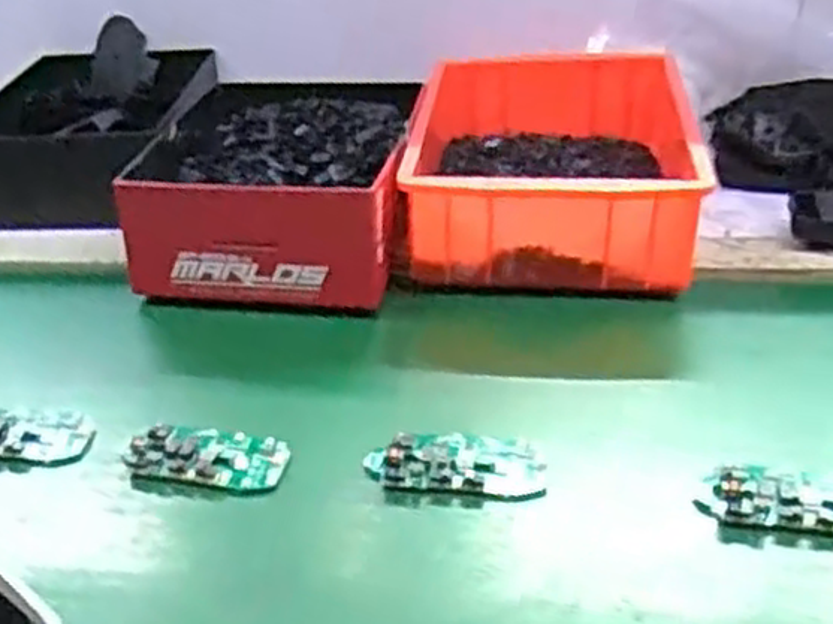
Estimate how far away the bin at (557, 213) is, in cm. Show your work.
Opposite edges: (397, 173), (715, 173)
Physical size ≈ 25.0 cm
Apparent size = 715 − 397 = 318 px
Focal length ≈ 1040 px
Distance = focal length × physical size / apparent size = 1040 × 25.0 / 318 = 81.8 cm
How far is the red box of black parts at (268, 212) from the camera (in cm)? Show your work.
Opposite edges: (113, 197), (398, 197)
Physical size ≈ 22.1 cm
Apparent size = 398 − 113 = 285 px
Distance = focal length × physical size / apparent size = 1040 × 22.1 / 285 = 80.6 cm
